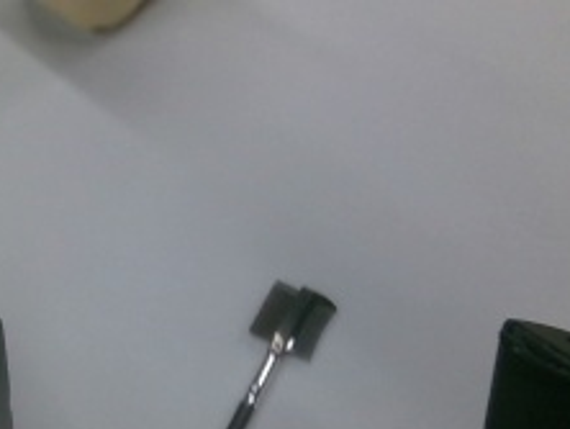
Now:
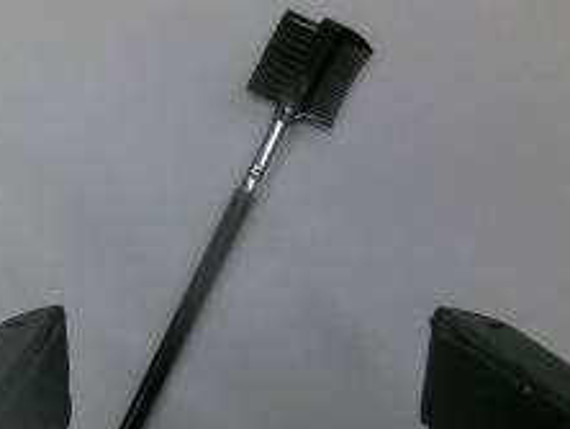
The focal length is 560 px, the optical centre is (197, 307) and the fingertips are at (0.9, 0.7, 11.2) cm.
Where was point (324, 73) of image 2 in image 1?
[303, 322]
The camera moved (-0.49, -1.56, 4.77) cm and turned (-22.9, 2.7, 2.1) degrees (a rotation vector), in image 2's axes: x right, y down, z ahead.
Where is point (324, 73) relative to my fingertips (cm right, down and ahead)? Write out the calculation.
In image 1: (303, 322)
Lens distortion: small
Corrected for the turn = (303, 322) rotated by (22.9, -2.7, -2.1) degrees = (279, 85)
Parallax in x = 279 - 324 = -45 px
Pixels from centre = 279 - 197 = 82 px
Depth = (focal length × move right - pixels from centre × move ahead) / parallax = (560 × (-0.49) - 82 × 4.77) / (-45) = (-274.4 - 391.14) / (-45) = -665.54 / (-45) = 14.8 cm
Right of the camera = (x - centre x) × depth / focal length = (324 - 197) × 14.8 / 560 = 3.4 cm
Down from the camera = (y - centre y) × depth / focal length = (73 - 307) × 14.8 / 560 = -6.2 cm
From the fingertips = (right, down, depth) - fingertips = (3.4, -6.2, 14.8) - (0.9, 0.7, 11.2) = (2.5, -6.9, 3.6) cm
If I closed now, would that point be between the fingertips? no
